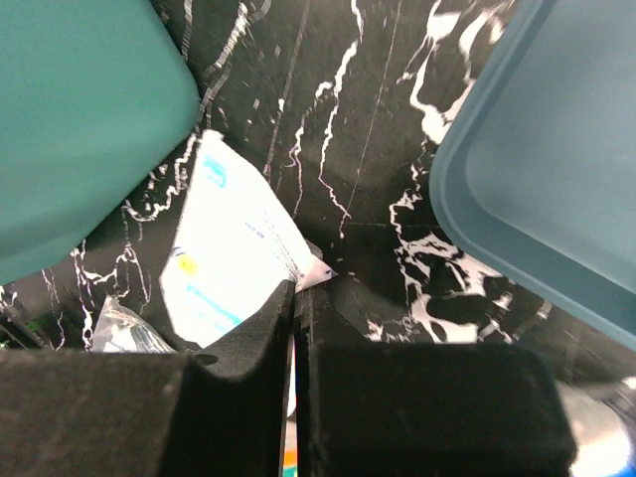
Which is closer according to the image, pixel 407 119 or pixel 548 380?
pixel 548 380

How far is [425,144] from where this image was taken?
0.137 m

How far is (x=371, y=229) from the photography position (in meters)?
0.158

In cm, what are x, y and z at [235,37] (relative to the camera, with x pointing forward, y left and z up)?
(15.9, 3.4, 8.4)

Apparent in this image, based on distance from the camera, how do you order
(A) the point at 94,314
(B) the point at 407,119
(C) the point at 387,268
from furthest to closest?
1. (A) the point at 94,314
2. (C) the point at 387,268
3. (B) the point at 407,119

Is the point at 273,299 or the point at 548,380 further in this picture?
the point at 273,299

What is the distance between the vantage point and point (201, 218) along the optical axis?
0.583ft

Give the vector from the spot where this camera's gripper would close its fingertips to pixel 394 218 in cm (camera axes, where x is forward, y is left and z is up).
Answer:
(0.3, -3.7, 2.6)

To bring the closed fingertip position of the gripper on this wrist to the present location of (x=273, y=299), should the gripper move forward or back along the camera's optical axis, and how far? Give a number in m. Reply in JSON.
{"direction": "back", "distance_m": 0.032}

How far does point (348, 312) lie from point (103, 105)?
0.414 feet

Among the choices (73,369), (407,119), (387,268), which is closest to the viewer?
(73,369)

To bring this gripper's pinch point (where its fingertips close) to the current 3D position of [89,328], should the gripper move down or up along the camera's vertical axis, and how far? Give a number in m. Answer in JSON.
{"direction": "down", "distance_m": 0.052}

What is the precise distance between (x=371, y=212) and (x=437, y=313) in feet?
0.160

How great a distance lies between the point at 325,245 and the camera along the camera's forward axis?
0.564 feet

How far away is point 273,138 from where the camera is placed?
0.545ft

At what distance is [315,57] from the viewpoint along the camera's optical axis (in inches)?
5.71

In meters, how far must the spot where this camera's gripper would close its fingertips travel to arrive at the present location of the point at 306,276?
0.006

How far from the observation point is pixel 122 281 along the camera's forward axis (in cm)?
26.2

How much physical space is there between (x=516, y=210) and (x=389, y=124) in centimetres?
5.2

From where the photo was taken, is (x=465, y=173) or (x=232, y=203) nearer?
(x=465, y=173)

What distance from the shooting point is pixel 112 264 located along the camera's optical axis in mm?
261

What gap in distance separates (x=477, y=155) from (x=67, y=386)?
0.127 meters

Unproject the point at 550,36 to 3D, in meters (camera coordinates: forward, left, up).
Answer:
(0.108, -0.065, 0.057)

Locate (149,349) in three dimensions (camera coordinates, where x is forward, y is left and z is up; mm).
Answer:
(251, 109, -69)

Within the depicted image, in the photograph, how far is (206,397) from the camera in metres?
0.034

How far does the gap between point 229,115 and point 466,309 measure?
0.129 m

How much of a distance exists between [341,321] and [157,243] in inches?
6.54
